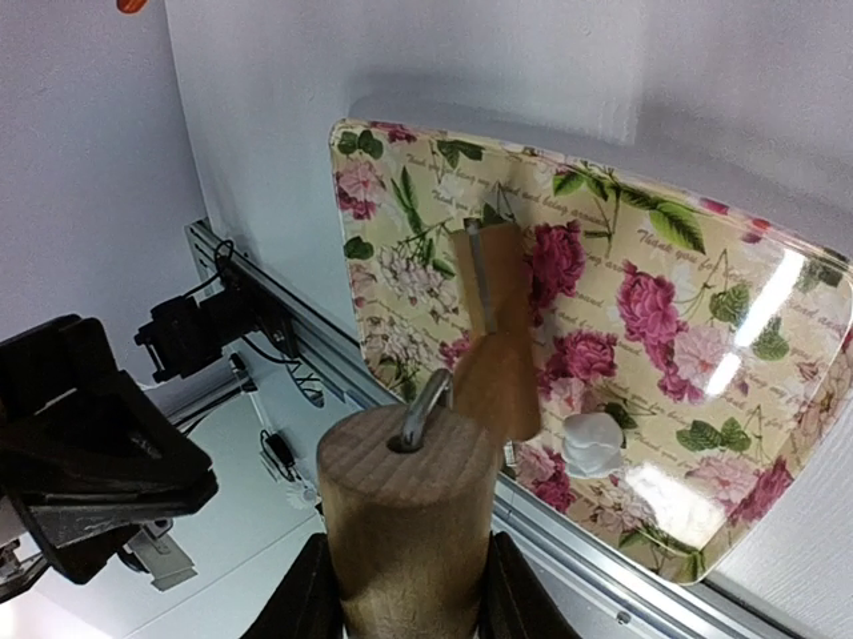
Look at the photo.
**Distance from the end of the fingers to the floral tray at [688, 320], please. Answer in inches. Roughly is fine. Digits only.**
5

**how far should the hand go to the side and up or down to be in front of the metal rail
Answer in inches. Roughly is fine.**
right: 6, down: 7

